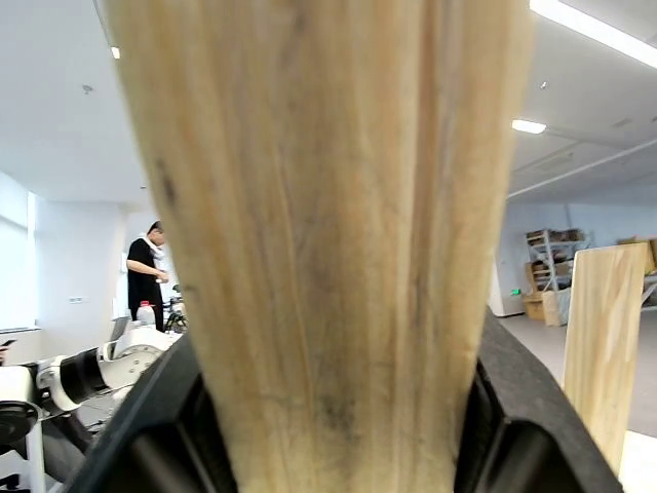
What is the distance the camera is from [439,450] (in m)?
0.064

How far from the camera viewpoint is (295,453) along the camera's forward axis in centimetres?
6.5

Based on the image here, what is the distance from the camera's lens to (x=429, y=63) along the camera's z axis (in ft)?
0.167

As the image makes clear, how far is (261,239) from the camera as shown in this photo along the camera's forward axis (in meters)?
0.058

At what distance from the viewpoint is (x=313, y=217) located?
0.057 meters

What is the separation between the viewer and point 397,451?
6.4 centimetres

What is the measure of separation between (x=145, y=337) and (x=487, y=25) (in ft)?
1.500

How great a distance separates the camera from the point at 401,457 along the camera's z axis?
0.064 meters

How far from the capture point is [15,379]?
344 millimetres

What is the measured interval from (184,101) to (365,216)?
36 millimetres

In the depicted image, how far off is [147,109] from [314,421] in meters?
0.064

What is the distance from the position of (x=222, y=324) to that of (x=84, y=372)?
425 mm

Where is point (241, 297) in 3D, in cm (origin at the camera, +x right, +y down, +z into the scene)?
(-1.9, 0.7, 6.1)

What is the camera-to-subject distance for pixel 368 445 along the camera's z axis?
0.209ft

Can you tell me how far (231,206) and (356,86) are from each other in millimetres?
30

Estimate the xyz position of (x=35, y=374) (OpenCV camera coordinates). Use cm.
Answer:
(-35.6, 13.2, 36.1)

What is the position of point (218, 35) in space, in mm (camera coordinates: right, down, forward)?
(-19, -35, 49)

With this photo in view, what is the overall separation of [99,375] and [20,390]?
75 mm
